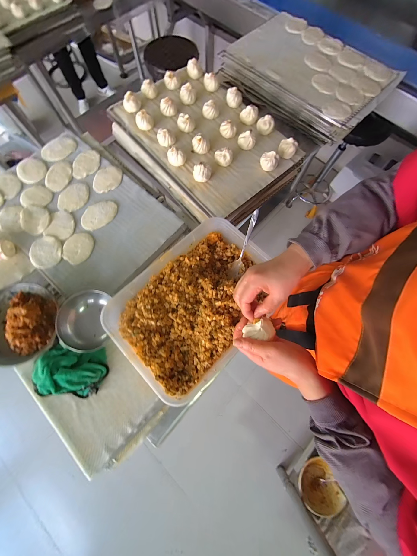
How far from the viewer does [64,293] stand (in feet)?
1.89

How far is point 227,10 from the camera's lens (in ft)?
3.51

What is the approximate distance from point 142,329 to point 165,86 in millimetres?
889

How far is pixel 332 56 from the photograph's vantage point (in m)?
0.81

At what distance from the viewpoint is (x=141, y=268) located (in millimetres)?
582

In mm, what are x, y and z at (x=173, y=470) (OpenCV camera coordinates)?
(-194, 1080, 1131)

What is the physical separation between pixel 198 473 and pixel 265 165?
159.5 centimetres

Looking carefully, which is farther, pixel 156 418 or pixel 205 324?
pixel 156 418

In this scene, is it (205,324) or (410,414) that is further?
(205,324)

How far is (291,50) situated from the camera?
825 mm

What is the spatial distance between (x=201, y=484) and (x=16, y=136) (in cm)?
265.8

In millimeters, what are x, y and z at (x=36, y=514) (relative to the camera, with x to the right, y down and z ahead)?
(-931, 1278, 1089)

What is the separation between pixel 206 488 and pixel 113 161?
66.77 inches

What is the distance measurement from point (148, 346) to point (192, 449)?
3.734ft

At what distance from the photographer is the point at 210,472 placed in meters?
1.18

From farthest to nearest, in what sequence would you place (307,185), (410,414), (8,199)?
(307,185), (8,199), (410,414)

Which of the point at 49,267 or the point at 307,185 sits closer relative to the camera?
the point at 49,267

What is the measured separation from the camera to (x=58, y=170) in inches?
27.22

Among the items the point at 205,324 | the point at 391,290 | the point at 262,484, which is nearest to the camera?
the point at 391,290

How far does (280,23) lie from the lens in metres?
0.88

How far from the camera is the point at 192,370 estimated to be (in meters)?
0.43

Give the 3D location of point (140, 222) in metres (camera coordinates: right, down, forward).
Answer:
(-0.219, -0.177, 0.647)

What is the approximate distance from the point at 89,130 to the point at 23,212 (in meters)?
1.61
